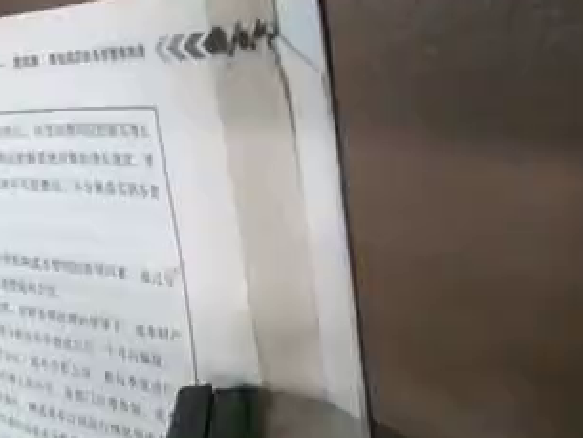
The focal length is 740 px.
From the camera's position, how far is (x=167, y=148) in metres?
0.156

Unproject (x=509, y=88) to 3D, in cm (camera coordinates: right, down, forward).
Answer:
(3.0, -1.8, 10.3)

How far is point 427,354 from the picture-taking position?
0.127m

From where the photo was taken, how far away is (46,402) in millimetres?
206

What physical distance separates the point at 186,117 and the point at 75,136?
0.039 m

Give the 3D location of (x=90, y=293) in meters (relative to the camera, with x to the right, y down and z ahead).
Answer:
(-0.050, 0.018, 0.183)

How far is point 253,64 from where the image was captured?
0.445ft

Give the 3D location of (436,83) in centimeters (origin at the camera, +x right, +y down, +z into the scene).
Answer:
(2.2, -2.1, 11.1)

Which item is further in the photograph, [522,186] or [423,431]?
[423,431]

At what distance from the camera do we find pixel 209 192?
0.151 metres

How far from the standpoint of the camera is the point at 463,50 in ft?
0.349

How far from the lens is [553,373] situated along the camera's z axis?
11.0 cm

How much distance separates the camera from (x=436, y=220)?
118mm

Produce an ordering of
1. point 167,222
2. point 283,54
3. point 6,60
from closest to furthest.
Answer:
1. point 283,54
2. point 167,222
3. point 6,60

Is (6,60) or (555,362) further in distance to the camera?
(6,60)

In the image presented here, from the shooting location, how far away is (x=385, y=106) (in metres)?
0.120

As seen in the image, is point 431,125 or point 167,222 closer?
point 431,125

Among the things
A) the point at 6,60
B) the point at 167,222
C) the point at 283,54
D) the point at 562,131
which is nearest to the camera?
the point at 562,131

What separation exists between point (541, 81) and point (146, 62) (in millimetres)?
86

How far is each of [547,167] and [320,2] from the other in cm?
4.7

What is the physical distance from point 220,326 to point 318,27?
0.223ft

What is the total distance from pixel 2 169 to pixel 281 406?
9.9 cm
